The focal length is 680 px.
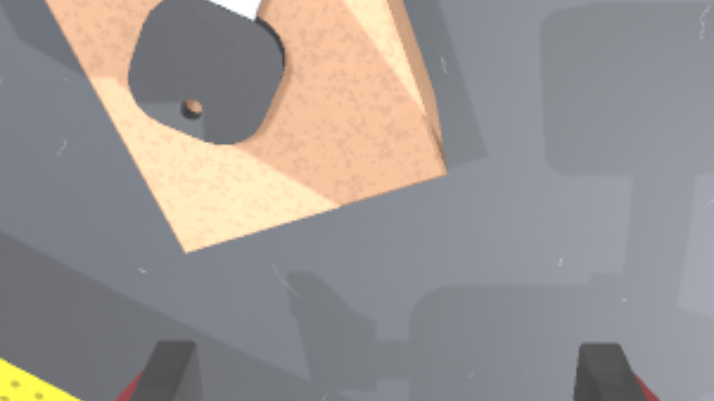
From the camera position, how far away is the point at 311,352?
0.213 m

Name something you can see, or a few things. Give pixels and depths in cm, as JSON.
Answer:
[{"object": "key", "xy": [224, 22], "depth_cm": 11.4}]

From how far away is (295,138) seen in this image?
12.9cm

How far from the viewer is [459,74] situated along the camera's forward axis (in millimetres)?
166

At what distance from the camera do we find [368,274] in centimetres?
19.8

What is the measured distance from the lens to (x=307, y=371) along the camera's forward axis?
0.712 ft
